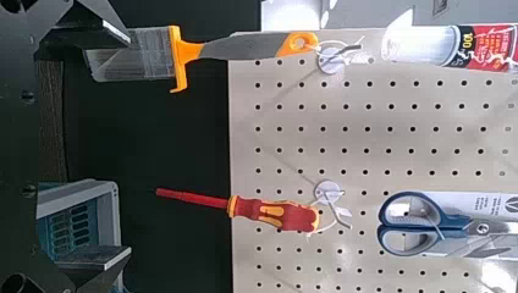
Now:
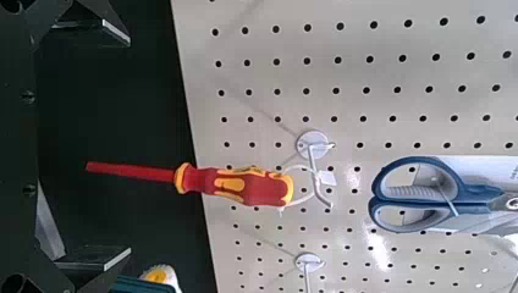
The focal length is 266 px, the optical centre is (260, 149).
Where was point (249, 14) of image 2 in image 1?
[283, 96]
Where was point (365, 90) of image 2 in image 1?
[366, 151]
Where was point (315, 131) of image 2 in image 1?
[330, 181]
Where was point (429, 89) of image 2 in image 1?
[411, 151]
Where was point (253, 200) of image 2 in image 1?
[289, 225]
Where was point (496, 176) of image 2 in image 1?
[466, 207]
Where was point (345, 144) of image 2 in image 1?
[352, 192]
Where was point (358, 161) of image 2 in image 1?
[363, 206]
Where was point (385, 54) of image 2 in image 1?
[378, 126]
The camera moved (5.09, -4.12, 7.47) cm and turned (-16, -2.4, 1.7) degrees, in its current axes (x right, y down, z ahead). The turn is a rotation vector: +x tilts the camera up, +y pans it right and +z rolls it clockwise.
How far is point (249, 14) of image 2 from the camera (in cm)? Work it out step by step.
In image 1: (283, 96)
Lens distortion: small
Without the rotation = (283, 96) rotated by (16, 2.4, -1.7) degrees = (294, 10)
Disparity in x = 294 - 249 = 45 px
Pixels from centre = 294 - 260 = 34 px
Depth = (focal length * move right - pixels from centre * move ahead) / disparity = (266 * 5.09 - 34 * 7.47) / 45 = (1353.94 - 253.98) / 45 = 1099.96 / 45 = 24.4 cm
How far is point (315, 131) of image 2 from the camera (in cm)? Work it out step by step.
In image 1: (330, 181)
Lens distortion: small
Without the rotation = (330, 181) rotated by (16, 2.4, -1.7) degrees = (342, 104)
Disparity in x = 342 - 315 = 27 px
Pixels from centre = 342 - 260 = 82 px
Depth = (focal length * move right - pixels from centre * move ahead) / disparity = (266 * 5.09 - 82 * 7.47) / 27 = (1353.94 - 612.54) / 27 = 741.4 / 27 = 27.5 cm
